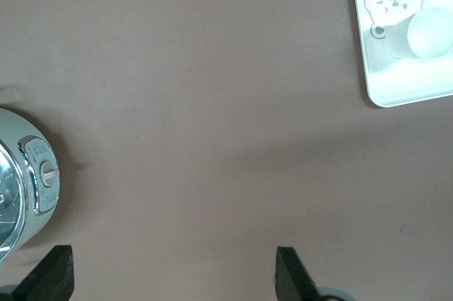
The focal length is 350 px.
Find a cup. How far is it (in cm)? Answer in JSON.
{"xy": [429, 34], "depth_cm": 52.2}
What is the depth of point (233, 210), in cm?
62.1
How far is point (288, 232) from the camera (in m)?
0.626
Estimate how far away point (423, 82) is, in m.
0.590
